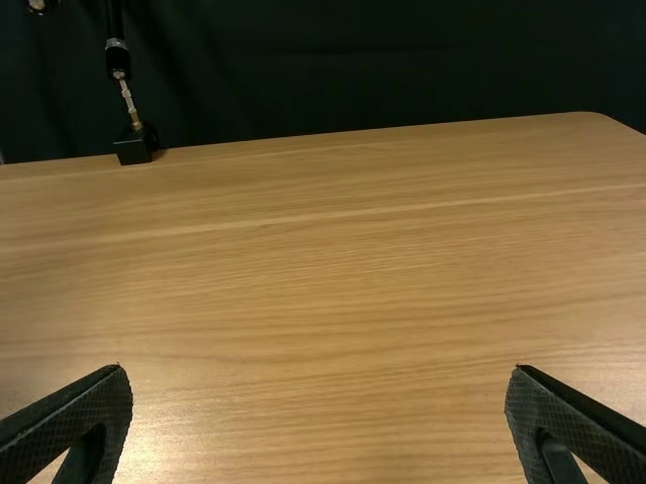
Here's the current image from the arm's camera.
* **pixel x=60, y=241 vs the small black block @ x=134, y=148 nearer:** pixel x=60, y=241
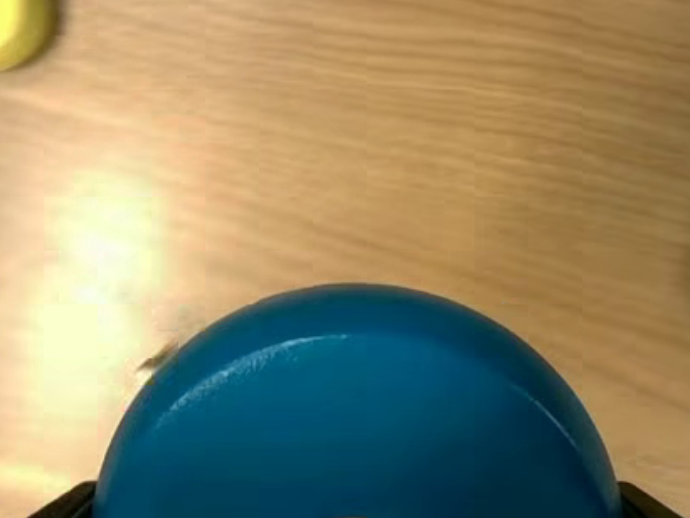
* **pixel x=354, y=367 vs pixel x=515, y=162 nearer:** pixel x=354, y=367
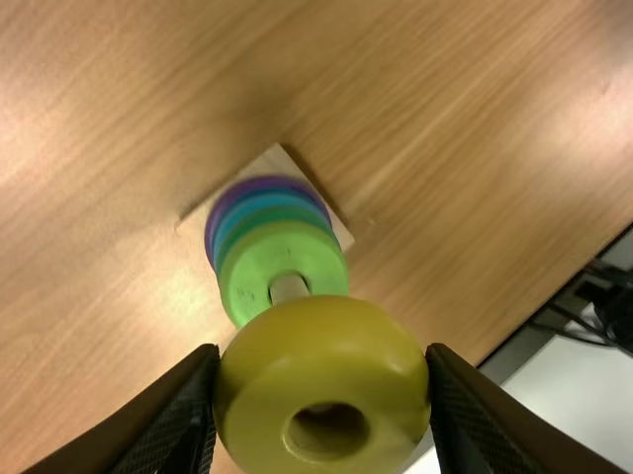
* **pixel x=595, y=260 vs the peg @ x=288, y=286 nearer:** the peg @ x=288, y=286
